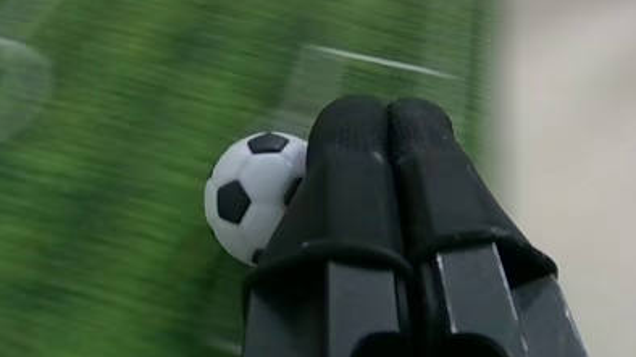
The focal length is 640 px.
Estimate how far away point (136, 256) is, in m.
0.12
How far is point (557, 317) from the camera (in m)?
0.06
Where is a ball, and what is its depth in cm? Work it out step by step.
Location: (255, 180)
Opposite edges: (221, 243), (279, 133)
Size in the image = √((279 - 221)² + (243 - 133)²) = 124 px
Actual size ≈ 2.2 cm
Distance from the camera = focal length · actual size / size in the image = 640 · 2.2 / 124 = 11.4 cm
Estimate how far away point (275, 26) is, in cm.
17.0
